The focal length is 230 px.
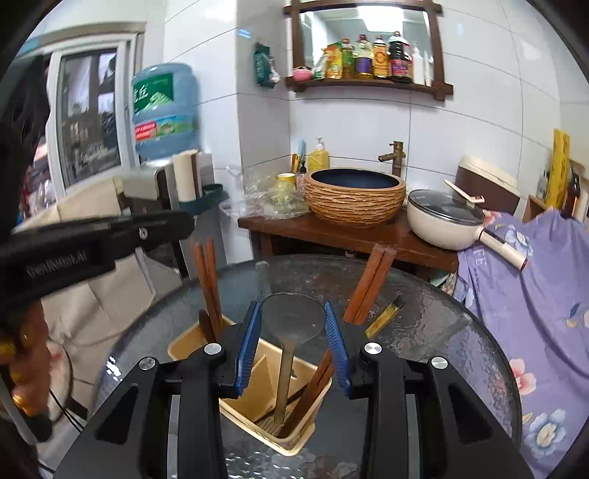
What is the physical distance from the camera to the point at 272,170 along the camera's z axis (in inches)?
39.37

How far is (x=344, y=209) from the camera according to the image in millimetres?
689

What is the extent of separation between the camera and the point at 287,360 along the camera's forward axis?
0.116m

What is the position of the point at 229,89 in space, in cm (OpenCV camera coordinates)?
(-23.9, -58.6, 66.2)

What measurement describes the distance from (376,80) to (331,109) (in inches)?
11.11

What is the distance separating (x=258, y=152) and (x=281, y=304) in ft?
2.870

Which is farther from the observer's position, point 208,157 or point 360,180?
point 360,180

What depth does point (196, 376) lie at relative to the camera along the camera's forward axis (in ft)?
0.201

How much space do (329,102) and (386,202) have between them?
23.80 inches

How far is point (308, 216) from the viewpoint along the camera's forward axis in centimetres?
84.1

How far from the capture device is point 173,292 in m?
0.482

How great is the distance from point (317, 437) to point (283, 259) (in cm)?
44.3

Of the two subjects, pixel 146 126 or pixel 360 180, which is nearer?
pixel 146 126

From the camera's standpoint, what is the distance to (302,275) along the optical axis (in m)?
0.540

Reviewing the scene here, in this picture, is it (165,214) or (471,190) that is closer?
(165,214)

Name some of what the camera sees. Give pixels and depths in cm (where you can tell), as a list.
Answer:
- clear plastic spoon (292,317)
- glass table (441,332)
- cream utensil basket (191,342): 20.0 cm
- white pan (441,217): 53.6 cm
- wooden side table (331,232): 72.2 cm

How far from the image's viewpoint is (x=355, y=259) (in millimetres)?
587

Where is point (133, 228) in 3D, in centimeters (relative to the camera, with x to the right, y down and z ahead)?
(-7.3, -0.9, 8.4)
